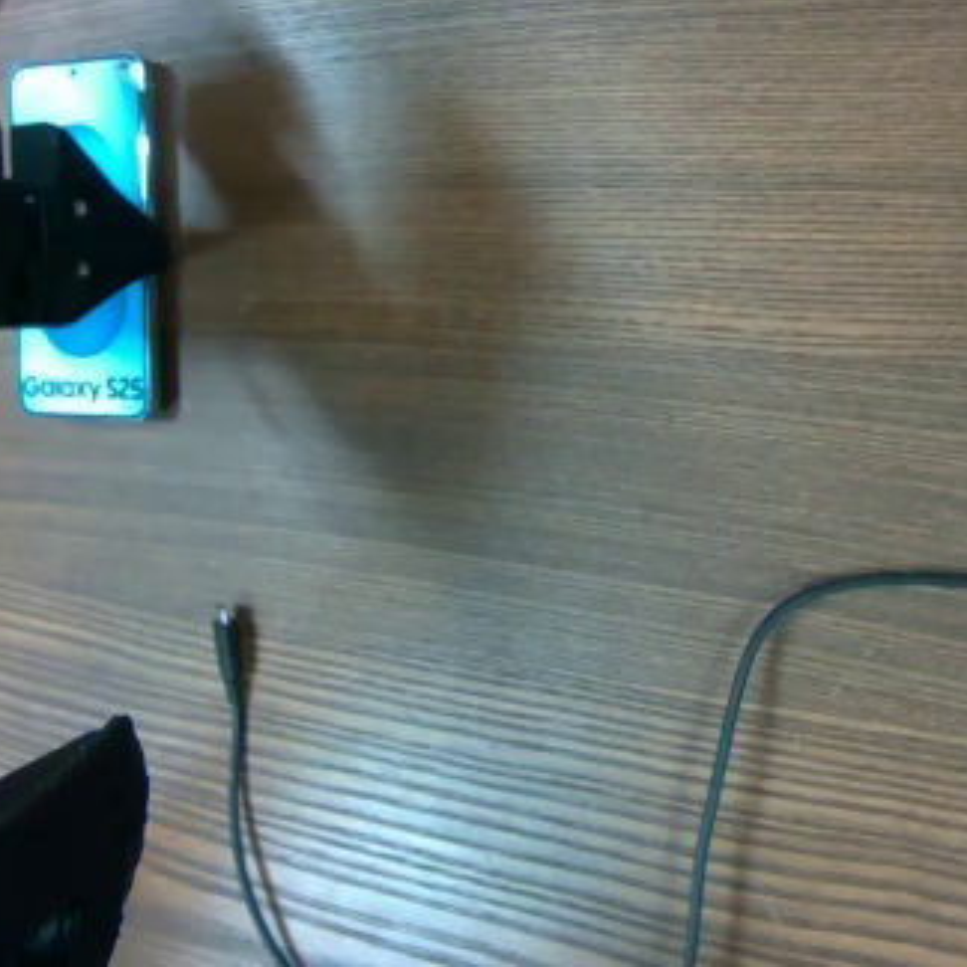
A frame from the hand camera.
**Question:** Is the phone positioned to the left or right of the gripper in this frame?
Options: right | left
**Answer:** left

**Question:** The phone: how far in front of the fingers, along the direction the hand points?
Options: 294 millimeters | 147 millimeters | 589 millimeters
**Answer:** 294 millimeters

